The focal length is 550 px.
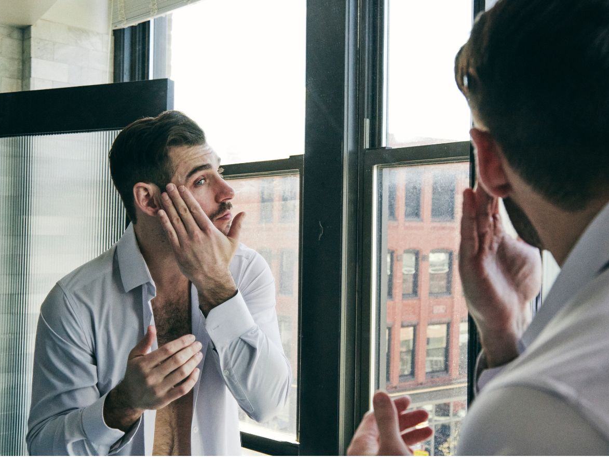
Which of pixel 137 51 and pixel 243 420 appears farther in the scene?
pixel 137 51

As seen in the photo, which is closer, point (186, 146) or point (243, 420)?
point (186, 146)

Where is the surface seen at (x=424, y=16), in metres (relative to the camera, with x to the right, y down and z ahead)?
(0.30, -0.52, 1.37)

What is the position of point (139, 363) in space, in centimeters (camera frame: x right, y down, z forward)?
(-37, 30, 125)

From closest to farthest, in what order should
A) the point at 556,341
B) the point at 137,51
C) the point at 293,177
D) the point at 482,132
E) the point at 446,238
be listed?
the point at 556,341 < the point at 482,132 < the point at 446,238 < the point at 293,177 < the point at 137,51

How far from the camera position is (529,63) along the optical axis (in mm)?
581

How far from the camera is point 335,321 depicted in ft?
4.58

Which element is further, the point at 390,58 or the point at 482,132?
the point at 390,58

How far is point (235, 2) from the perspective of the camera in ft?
5.88

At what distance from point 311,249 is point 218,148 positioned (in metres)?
0.52

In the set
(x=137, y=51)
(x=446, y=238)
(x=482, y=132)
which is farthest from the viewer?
(x=137, y=51)

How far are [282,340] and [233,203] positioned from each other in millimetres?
443

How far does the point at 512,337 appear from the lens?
838mm

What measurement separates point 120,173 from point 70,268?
1.40 ft

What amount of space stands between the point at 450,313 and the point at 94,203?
1.09 meters

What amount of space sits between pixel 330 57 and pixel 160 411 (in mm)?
991

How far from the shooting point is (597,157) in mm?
556

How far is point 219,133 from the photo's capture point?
1.76m

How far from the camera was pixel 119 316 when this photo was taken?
1.40 m

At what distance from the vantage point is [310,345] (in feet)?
4.71

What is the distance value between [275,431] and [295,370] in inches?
7.5

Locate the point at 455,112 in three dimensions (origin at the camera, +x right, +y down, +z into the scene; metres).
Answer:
(0.35, -0.27, 1.29)

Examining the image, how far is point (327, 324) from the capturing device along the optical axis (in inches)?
55.5
